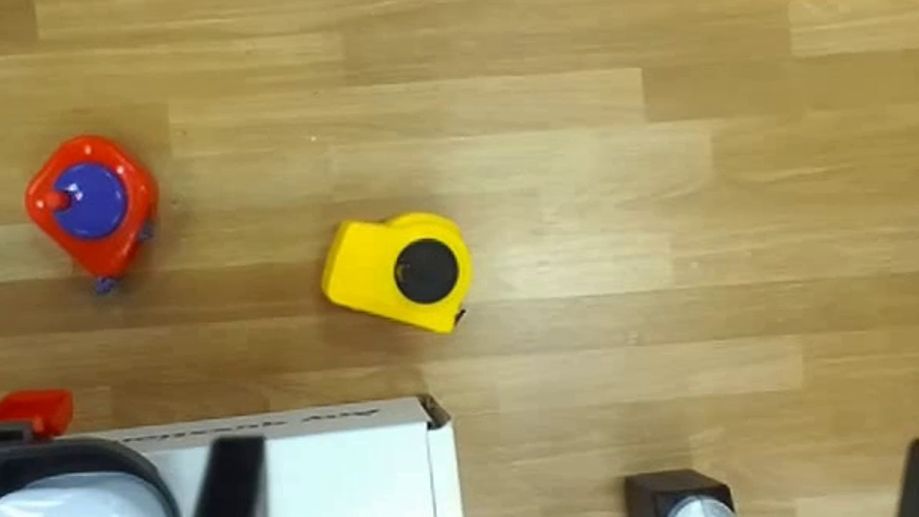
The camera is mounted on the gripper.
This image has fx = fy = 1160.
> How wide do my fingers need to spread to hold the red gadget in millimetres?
57
